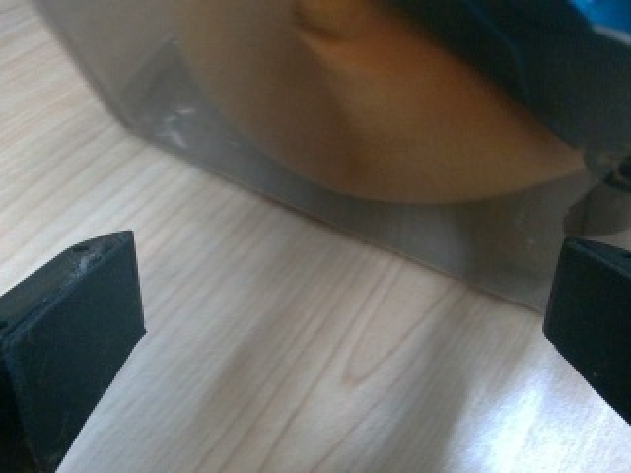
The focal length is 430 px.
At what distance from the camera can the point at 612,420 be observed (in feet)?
0.40

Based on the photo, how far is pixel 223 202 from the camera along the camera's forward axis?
0.15 metres

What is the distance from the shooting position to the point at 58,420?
0.213ft

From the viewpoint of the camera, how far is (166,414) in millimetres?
117

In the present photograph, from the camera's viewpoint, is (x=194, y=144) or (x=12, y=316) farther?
(x=194, y=144)

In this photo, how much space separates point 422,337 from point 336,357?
27mm

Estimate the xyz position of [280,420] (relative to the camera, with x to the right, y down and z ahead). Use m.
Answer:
(-0.010, 0.051, 0.118)

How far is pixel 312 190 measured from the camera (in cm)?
14.4

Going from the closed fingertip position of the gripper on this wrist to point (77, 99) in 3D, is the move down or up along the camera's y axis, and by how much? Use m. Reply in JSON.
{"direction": "up", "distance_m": 0.062}

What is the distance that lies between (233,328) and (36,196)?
86mm

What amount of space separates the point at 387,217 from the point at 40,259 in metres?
0.11

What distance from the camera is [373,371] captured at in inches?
4.93

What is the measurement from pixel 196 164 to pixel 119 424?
0.09 meters

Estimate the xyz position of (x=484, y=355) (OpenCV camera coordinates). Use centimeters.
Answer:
(5.0, 3.6, 12.9)

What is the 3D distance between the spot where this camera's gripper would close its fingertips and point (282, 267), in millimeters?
32

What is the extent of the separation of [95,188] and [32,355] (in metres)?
0.10

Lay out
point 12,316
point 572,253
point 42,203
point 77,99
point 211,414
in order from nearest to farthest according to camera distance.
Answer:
1. point 12,316
2. point 572,253
3. point 211,414
4. point 42,203
5. point 77,99

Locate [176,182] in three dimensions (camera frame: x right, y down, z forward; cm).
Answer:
(-5.0, -1.9, 15.1)

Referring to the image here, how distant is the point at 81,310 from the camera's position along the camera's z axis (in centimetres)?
7.0

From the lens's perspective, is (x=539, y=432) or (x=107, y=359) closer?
(x=107, y=359)

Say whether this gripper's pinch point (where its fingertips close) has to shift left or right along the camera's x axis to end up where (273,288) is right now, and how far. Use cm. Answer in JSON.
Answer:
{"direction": "left", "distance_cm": 2.0}

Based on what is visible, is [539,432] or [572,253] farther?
[539,432]

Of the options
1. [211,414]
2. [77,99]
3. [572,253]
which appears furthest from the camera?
[77,99]

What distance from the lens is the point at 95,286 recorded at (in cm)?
7.4

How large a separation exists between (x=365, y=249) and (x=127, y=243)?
0.08 metres

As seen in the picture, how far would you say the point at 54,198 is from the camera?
0.15 m

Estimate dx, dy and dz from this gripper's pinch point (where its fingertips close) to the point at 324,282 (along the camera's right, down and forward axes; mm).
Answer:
(-4, 8, 24)
